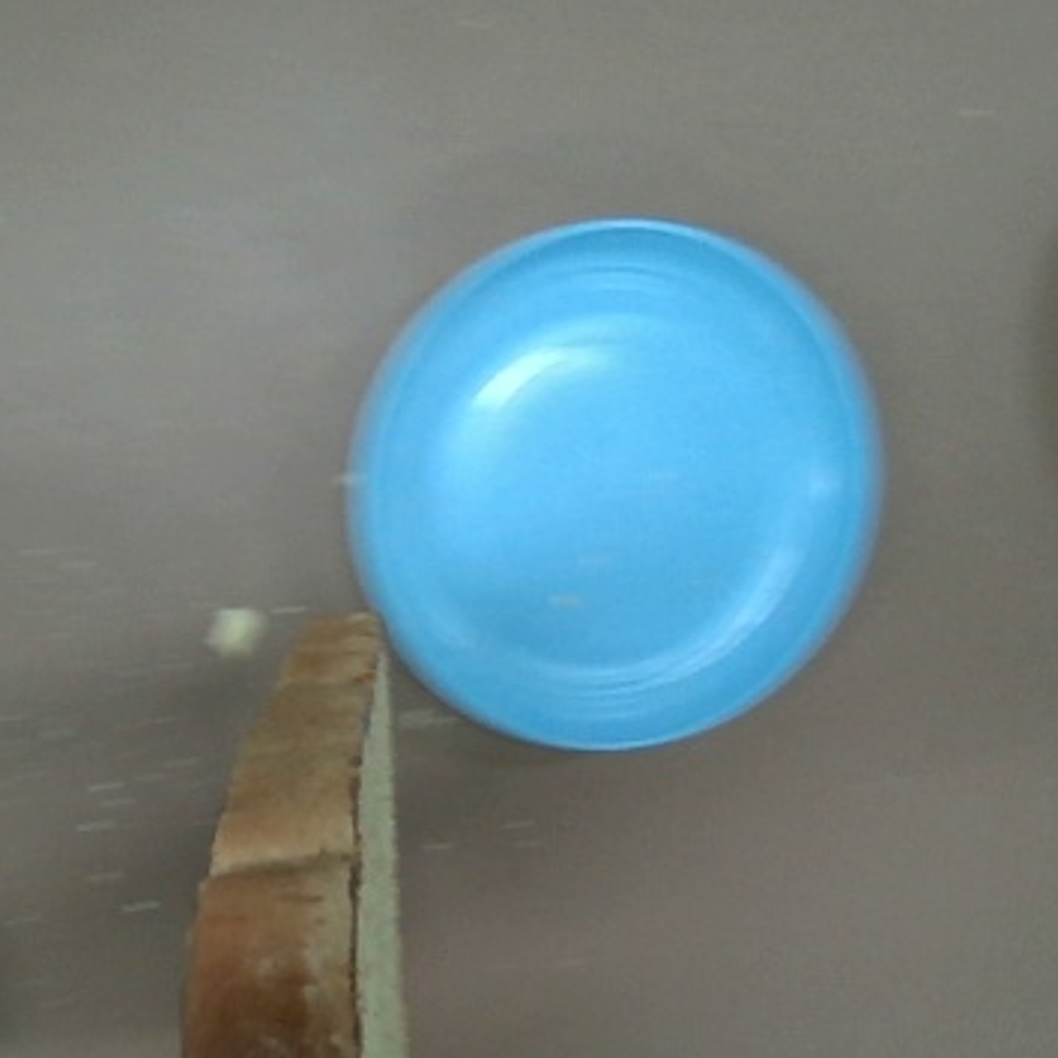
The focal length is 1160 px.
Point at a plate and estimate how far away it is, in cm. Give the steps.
Location: (614, 479)
Edge pixels: (351, 485), (880, 485)
Size in the image = 880 − 351 = 529 px
True size ≈ 20.5 cm
Distance = focal length × true size ÷ size in the image = 1160 × 20.5 ÷ 529 = 45.0 cm
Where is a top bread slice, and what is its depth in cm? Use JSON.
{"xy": [297, 1011], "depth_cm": 11.5}
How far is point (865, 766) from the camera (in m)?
0.497
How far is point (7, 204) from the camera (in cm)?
42.5
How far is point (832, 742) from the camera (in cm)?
49.3
